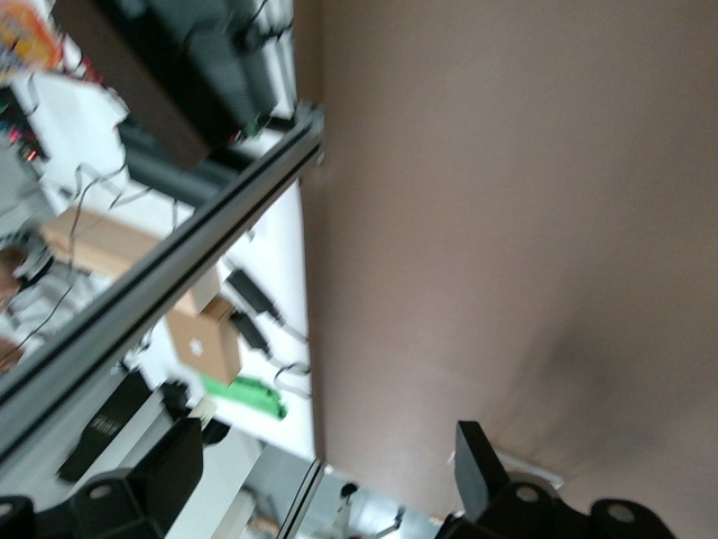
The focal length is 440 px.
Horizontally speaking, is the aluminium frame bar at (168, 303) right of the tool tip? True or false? false
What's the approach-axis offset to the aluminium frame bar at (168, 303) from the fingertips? 17 centimetres forward.
